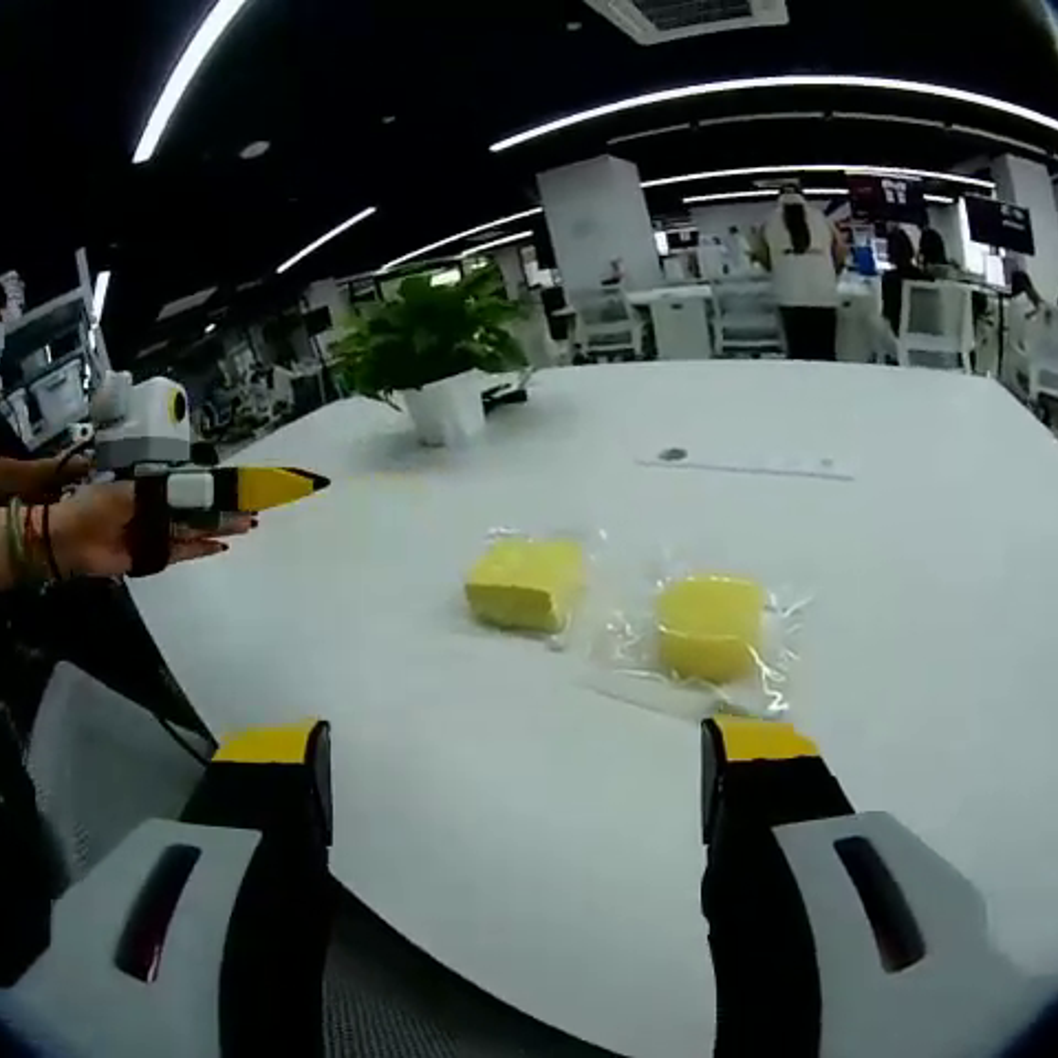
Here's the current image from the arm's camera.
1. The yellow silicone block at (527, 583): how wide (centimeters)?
10.0 centimeters.
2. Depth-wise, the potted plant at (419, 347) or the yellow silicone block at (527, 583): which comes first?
The yellow silicone block.
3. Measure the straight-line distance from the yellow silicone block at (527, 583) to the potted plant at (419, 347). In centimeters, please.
52.4 centimeters.
